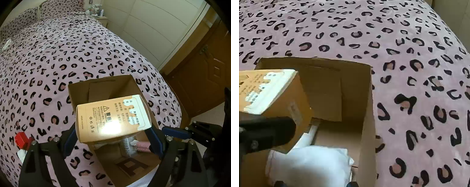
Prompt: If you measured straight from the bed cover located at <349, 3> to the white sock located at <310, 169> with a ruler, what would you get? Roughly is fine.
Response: 612 millimetres

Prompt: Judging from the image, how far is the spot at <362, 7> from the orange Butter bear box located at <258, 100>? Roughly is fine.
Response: 612 millimetres

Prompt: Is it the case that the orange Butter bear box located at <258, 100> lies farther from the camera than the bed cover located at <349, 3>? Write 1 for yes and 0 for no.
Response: 0

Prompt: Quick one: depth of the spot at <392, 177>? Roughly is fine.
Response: 293 millimetres

